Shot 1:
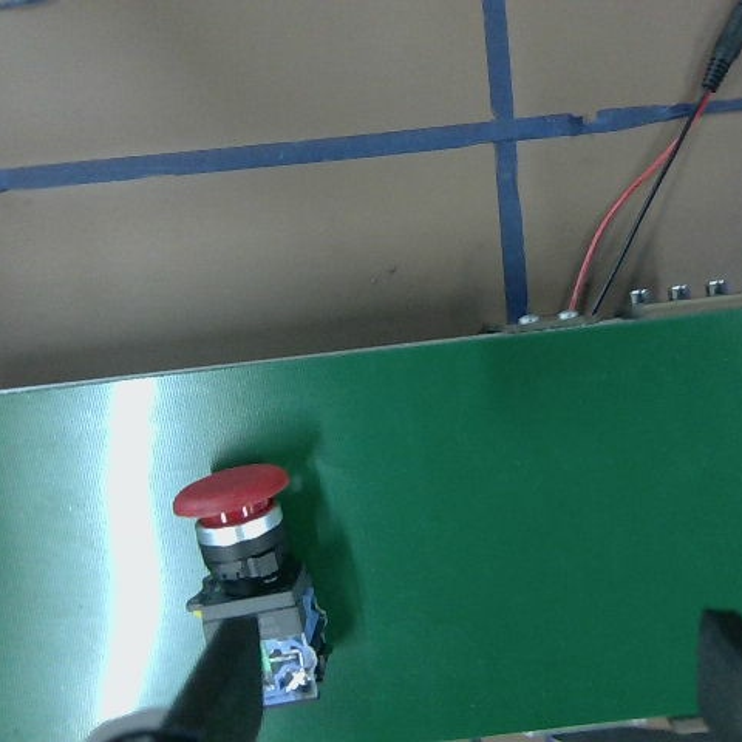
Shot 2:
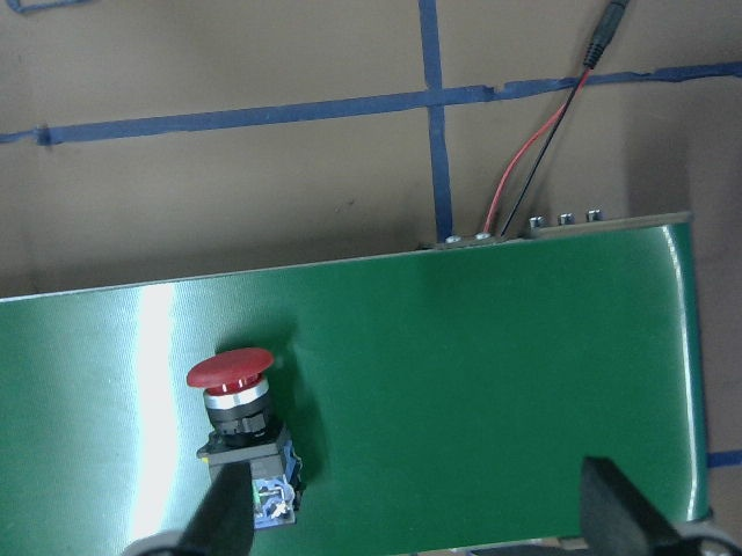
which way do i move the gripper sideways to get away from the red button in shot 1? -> right
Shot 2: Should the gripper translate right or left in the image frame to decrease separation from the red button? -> left
